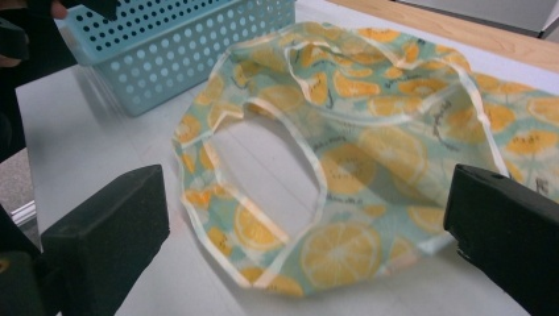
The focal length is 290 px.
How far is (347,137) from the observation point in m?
0.238

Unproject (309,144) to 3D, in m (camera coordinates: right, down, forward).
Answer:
(0.028, -0.012, 0.263)

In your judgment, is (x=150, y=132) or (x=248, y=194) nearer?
(x=248, y=194)

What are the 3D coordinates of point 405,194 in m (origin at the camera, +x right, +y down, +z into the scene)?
(0.093, 0.027, 0.210)

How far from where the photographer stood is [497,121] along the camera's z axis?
217mm

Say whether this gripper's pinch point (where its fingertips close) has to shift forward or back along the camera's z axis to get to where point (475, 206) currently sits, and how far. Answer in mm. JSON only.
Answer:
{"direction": "back", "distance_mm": 34}

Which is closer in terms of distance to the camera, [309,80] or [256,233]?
[256,233]

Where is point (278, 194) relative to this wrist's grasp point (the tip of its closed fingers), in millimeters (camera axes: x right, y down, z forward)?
(-9, 25, 138)

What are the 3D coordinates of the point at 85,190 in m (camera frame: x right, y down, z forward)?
(-0.198, 0.033, 0.290)

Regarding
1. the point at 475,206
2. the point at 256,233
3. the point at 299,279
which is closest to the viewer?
the point at 475,206

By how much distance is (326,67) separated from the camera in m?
0.278

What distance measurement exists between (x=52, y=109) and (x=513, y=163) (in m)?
0.521

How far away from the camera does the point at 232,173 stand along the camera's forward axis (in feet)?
0.901

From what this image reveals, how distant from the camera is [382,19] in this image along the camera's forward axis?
47.2 centimetres

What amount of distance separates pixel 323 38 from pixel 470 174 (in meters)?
0.292

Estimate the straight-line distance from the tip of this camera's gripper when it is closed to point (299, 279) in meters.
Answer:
0.101

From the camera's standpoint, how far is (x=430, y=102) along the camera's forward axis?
0.755 feet

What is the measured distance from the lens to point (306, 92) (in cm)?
27.1

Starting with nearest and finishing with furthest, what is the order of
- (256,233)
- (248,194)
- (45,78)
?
(256,233) → (248,194) → (45,78)

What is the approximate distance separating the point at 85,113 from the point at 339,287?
1.256 feet

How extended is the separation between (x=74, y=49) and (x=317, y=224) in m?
0.325

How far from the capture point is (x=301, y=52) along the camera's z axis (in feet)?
0.973

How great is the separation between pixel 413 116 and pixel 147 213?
21.2cm

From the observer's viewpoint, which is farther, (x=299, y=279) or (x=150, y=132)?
(x=150, y=132)

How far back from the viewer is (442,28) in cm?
42.9

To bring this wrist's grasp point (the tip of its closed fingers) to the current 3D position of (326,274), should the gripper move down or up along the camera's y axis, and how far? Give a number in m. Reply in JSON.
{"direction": "down", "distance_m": 0.067}

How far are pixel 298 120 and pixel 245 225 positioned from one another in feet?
0.363
